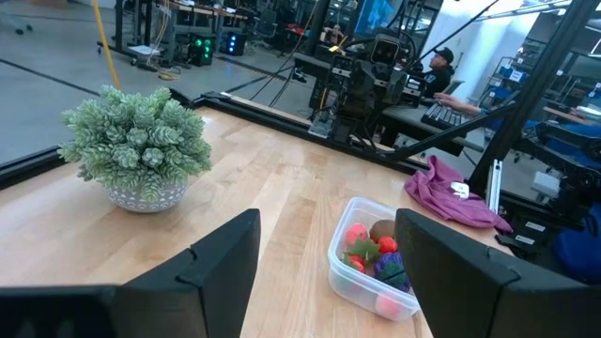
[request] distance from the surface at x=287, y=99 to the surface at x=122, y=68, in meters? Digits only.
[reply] 1.71
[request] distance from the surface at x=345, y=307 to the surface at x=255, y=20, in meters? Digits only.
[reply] 4.74
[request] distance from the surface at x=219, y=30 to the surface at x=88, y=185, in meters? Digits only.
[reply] 4.07
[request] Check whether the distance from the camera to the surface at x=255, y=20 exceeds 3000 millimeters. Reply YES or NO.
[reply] YES
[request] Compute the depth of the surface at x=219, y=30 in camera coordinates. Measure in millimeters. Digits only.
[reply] 3917
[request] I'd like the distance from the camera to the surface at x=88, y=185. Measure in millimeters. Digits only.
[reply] 386
